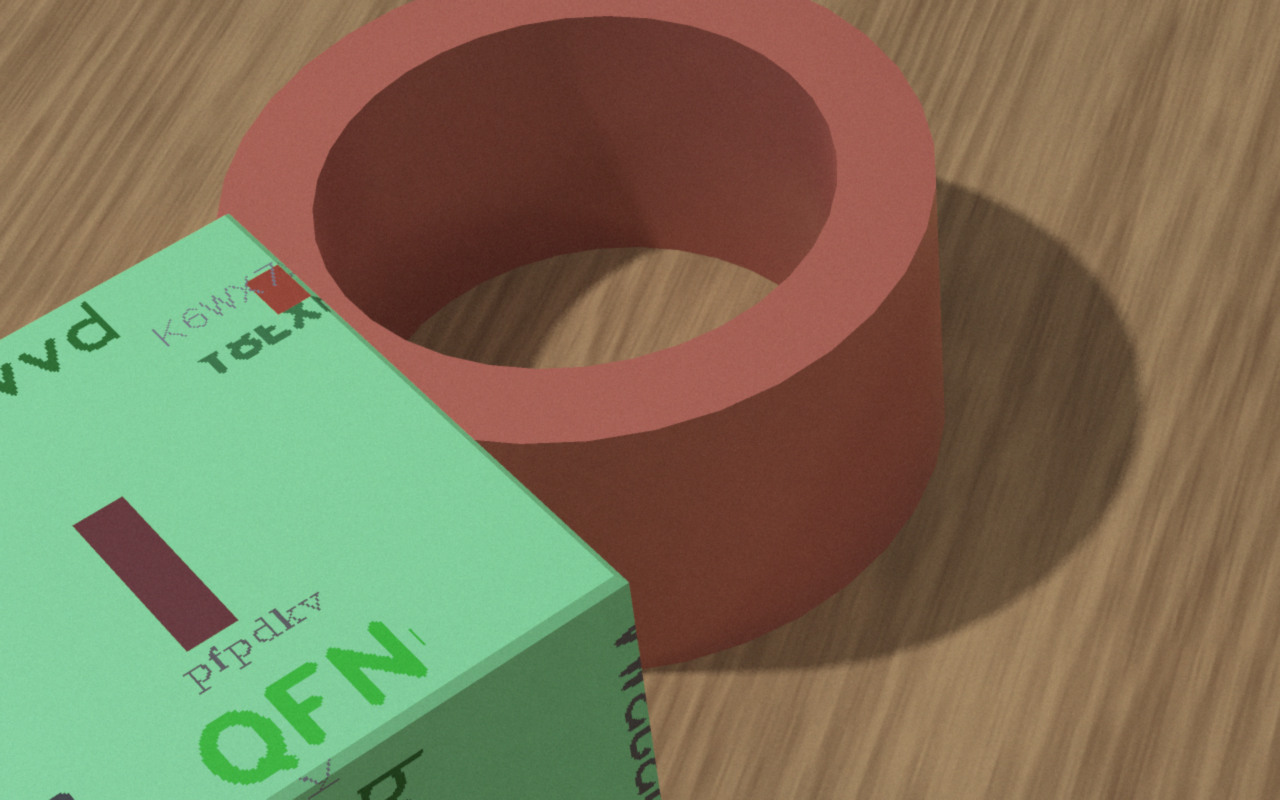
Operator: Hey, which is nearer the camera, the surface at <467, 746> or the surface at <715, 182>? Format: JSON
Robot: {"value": "surface at <467, 746>"}
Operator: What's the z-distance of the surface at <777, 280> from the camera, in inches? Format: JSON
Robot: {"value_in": 19.5}
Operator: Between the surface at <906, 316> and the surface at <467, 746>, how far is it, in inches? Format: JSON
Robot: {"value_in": 7.6}
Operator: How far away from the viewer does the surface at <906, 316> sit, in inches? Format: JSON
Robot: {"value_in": 17.0}
